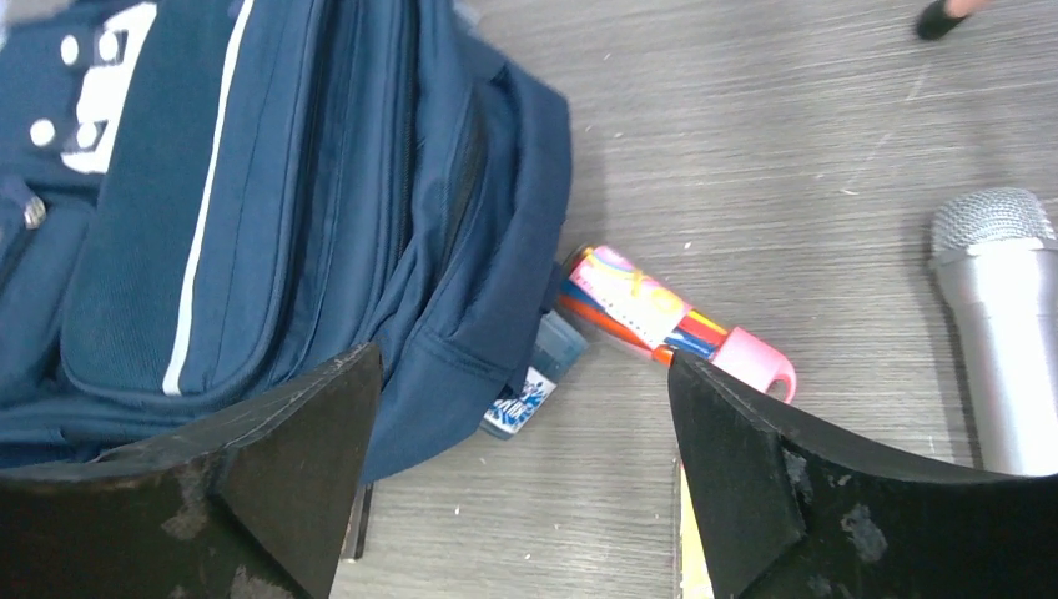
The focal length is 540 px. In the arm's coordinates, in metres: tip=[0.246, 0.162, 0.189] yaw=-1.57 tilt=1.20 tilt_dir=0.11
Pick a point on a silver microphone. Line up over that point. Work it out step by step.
Silver microphone: at (1006, 326)
Spot straight below the gripper: (614, 418)
Gap right in the picture ≈ 0.186 m
Gap up in the picture ≈ 0.034 m
Picture right, in the arm's axes = (cos(yaw), sin(yaw)) = (cos(-1.57), sin(-1.57)) = (0.001, -1.000)
Picture up, in the arm's axes = (-sin(yaw), cos(yaw)) = (1.000, 0.001)
Move = gap right × picture right + gap up × picture up = 0.186 × (0.001, -1.000) + 0.034 × (1.000, 0.001) = (0.034, -0.186) m
Target = tip + move = (0.246, 0.162) + (0.034, -0.186) = (0.280, -0.024) m
Distance to move = √(0.034² + (-0.186)²) = 0.189 m
Lined up to begin with (within 0.02 m)? 0.189 ≥ 0.02, so no
